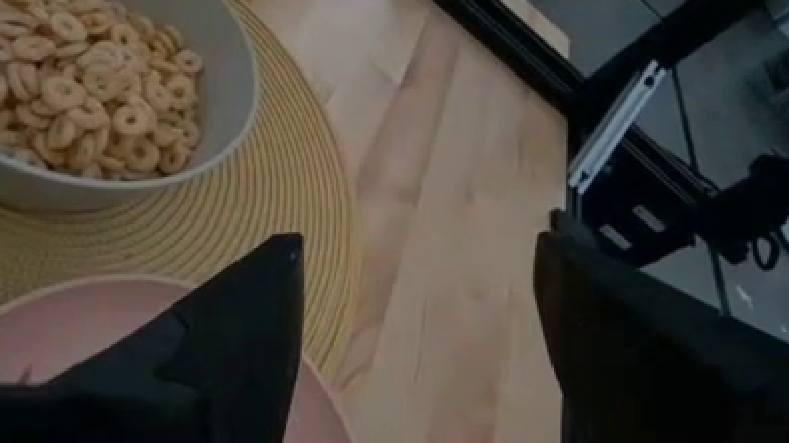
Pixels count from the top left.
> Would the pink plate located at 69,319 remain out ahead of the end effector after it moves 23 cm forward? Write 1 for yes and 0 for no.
0
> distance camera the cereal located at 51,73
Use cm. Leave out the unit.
27.2
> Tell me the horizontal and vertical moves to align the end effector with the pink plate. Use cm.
13.1 to the left and 9.6 down
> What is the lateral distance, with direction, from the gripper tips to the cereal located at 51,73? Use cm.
14.5 to the left
